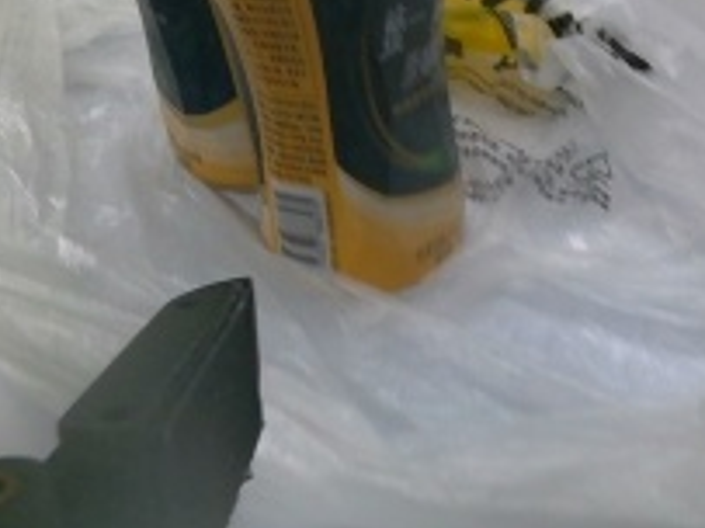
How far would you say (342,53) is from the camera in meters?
0.159

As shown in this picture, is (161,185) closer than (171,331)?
No

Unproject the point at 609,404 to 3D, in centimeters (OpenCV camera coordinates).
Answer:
(6.6, 3.6, 18.7)

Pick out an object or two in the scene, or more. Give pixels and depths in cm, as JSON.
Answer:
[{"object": "bag", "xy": [668, 297], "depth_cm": 20.3}, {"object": "bottles", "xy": [164, 36], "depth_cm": 21.6}]

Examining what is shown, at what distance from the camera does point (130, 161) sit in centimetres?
27.6

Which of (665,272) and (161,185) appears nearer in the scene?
(665,272)

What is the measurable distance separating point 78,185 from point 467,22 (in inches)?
5.71

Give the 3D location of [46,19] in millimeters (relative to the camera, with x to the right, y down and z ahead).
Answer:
(-128, -104, 336)

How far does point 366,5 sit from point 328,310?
0.285 ft

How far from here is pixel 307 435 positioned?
0.193 meters

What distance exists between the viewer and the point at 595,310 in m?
0.204

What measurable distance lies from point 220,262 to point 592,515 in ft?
0.422

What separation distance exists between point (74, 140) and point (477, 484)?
0.196m

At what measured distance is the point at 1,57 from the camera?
320mm

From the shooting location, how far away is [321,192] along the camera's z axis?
188 mm

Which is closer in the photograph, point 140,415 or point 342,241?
point 140,415

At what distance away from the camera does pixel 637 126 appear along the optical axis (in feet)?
0.804

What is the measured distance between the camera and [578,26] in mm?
256
